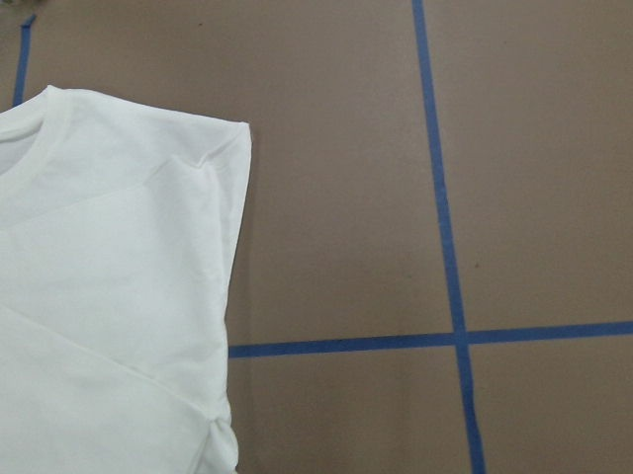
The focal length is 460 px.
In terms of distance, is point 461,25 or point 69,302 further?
point 461,25

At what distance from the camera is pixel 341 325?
1.211 feet

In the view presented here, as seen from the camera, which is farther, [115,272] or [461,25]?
[461,25]

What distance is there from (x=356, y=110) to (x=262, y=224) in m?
0.136

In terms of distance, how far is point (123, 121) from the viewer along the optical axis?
1.422ft

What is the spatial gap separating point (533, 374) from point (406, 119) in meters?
0.235

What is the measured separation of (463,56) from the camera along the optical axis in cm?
42.1

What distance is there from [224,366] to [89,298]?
0.135m

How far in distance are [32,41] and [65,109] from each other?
9.7 centimetres

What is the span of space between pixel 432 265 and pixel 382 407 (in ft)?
0.391

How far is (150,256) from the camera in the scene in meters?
0.394

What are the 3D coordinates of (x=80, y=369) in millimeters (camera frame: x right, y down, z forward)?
(-194, 110, 374)

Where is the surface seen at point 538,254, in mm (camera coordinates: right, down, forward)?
(178, 15, 370)

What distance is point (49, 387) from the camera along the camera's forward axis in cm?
37.4

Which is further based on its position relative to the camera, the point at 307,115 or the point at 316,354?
the point at 307,115

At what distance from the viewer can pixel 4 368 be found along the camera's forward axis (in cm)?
38.2

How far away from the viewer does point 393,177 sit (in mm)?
398

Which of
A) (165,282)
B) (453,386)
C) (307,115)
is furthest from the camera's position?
(307,115)

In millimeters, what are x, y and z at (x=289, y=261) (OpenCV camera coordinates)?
(-24, 22, 387)

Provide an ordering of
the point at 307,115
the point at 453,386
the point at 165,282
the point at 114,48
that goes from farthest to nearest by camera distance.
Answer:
the point at 114,48 → the point at 307,115 → the point at 165,282 → the point at 453,386

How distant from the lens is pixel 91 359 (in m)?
0.376

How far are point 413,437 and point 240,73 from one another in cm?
35.3

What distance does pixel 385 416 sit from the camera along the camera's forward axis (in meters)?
0.348
